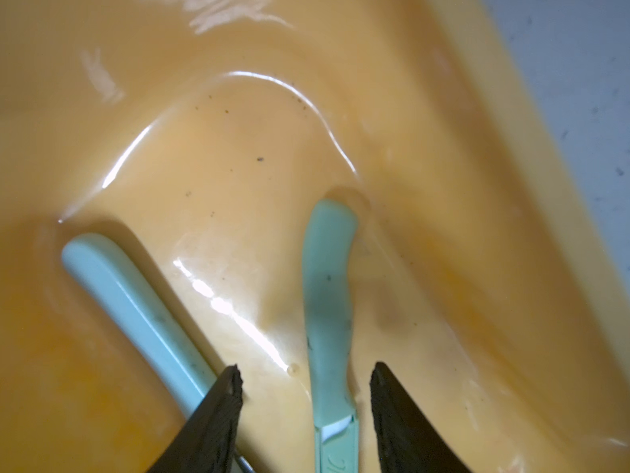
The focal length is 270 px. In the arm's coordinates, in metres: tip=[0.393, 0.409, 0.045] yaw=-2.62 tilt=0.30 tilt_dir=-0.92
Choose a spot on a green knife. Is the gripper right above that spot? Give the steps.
Green knife: at (327, 291)
Where the gripper would land: (305, 351)
Gap right in the picture ≈ 0.009 m
Gap up in the picture ≈ 0.025 m
Picture right, in the arm's axes = (cos(yaw), sin(yaw)) = (cos(-2.62), sin(-2.62)) = (-0.867, -0.498)
Picture up, in the arm's axes = (-sin(yaw), cos(yaw)) = (0.498, -0.867)
Move = gap right × picture right + gap up × picture up = 0.009 × (-0.867, -0.498) + 0.025 × (0.498, -0.867) = (0.005, -0.026) m
New position = tip + move = (0.393, 0.409) + (0.005, -0.026) = (0.398, 0.383) m
Distance to move = √(0.005² + (-0.026)²) = 0.026 m
Lined up (within 0.02 m)? 0.026 ≥ 0.02, so no
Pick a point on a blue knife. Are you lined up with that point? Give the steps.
Blue knife: at (138, 300)
Where the gripper would land: (305, 351)
Gap right in the picture ≈ -0.067 m
Gap up in the picture ≈ 0.020 m
Picture right, in the arm's axes = (cos(yaw), sin(yaw)) = (cos(-2.62), sin(-2.62)) = (-0.867, -0.498)
Picture up, in the arm's axes = (-sin(yaw), cos(yaw)) = (0.498, -0.867)
Move = gap right × picture right + gap up × picture up = -0.067 × (-0.867, -0.498) + 0.020 × (0.498, -0.867) = (0.068, 0.016) m
New position = tip + move = (0.393, 0.409) + (0.068, 0.016) = (0.461, 0.425) m
Distance to move = √(0.068² + 0.016²) = 0.070 m
Lined up (within 0.02 m)? 0.070 ≥ 0.02, so no
